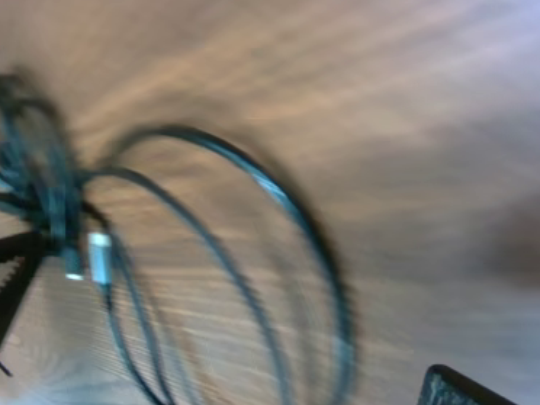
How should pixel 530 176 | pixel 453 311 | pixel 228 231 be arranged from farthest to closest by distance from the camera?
pixel 228 231
pixel 453 311
pixel 530 176

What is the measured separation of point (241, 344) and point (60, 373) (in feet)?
0.97

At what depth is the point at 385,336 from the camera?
0.461 ft

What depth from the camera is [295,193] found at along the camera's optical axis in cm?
14.8

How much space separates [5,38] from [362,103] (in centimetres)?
24.6

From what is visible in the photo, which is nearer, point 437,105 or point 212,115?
point 437,105

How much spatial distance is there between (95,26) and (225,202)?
0.10 metres

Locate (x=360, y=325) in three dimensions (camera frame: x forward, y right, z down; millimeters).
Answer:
(146, 27, 37)

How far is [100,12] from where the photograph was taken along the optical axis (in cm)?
19.0

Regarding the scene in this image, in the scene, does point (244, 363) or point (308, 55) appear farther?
point (244, 363)

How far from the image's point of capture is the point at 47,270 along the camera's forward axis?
345mm

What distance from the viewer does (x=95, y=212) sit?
0.824ft

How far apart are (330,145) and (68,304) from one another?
271 millimetres

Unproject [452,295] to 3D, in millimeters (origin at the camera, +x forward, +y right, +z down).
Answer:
(123, 44, 23)

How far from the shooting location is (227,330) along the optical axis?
0.643 ft

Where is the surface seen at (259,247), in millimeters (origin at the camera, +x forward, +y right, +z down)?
(167, -4, 16)

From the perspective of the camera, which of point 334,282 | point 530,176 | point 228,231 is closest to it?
point 530,176

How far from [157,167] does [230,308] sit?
66mm

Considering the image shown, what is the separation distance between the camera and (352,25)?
0.12 m

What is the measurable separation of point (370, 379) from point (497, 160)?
7.8 centimetres

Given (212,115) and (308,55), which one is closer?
(308,55)

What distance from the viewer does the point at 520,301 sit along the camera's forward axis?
113 mm

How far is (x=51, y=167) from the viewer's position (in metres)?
0.27
